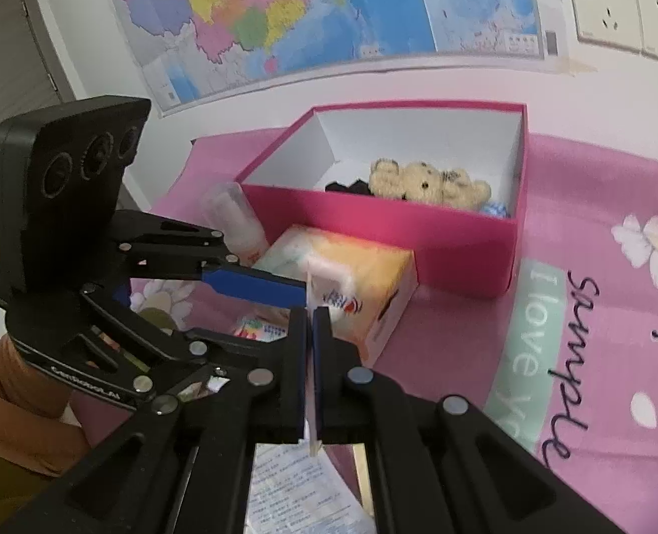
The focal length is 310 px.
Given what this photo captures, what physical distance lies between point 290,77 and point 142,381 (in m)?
0.485

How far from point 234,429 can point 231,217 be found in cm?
22.8

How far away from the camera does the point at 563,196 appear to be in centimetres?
27.2

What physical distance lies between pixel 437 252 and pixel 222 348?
0.170m

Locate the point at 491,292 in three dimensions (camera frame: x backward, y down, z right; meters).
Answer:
(-0.225, 0.023, 0.132)

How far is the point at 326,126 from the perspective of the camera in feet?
1.330

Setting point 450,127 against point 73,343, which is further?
point 450,127

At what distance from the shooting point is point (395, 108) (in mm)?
325

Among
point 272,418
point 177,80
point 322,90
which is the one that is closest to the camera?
point 272,418

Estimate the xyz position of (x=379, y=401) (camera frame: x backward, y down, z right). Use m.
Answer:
(-0.074, 0.035, 0.013)

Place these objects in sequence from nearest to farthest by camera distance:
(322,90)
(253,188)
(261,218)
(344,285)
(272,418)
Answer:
(272,418) → (344,285) → (253,188) → (261,218) → (322,90)

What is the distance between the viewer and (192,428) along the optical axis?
0.065 m

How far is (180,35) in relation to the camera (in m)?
0.456

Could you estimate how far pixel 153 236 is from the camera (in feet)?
0.537

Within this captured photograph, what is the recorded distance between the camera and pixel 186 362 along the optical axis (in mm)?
105

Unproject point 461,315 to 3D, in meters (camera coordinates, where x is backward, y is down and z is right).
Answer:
(-0.237, 0.042, 0.109)

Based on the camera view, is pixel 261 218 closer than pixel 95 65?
Yes

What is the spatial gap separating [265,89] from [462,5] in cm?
36.8

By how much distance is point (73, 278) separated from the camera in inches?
4.32

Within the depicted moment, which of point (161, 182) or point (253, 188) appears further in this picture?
point (161, 182)

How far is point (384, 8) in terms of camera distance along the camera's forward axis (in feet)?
0.886

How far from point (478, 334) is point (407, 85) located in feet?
1.029

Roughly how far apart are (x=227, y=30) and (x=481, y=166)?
473 mm
